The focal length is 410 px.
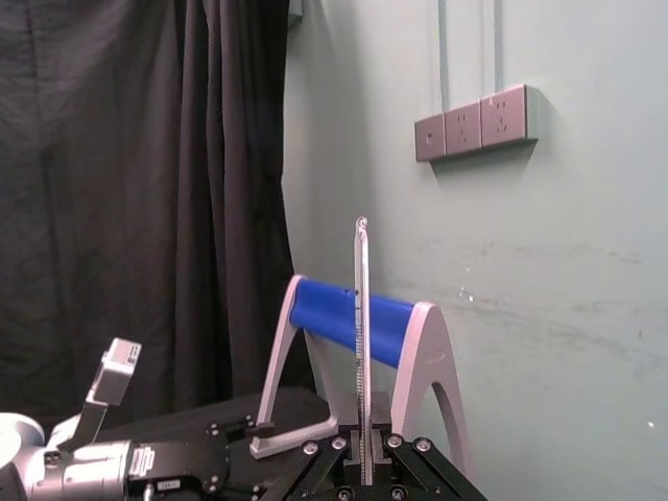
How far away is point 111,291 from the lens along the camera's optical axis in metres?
1.171

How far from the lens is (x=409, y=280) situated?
0.978 meters

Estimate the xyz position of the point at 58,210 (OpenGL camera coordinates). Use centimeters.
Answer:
(-77.9, 13.1, -113.6)

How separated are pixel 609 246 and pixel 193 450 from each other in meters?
0.619

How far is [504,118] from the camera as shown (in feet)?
2.275

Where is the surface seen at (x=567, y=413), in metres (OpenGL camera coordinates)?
(0.379, -0.259, -0.673)

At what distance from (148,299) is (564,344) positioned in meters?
1.031

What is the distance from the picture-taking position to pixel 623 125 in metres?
0.576

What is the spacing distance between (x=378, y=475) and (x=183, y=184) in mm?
1076

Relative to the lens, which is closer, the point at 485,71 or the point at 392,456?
the point at 392,456

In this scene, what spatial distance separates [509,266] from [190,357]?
2.703ft

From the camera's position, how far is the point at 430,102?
0.878 meters

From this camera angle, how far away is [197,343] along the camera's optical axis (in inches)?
43.31

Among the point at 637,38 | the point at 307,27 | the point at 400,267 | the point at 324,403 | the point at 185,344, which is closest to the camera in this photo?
the point at 637,38

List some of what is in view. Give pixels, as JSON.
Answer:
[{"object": "rod", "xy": [361, 344]}]

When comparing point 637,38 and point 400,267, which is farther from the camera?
point 400,267

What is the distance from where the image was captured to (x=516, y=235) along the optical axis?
0.732 metres

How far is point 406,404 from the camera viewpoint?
396mm
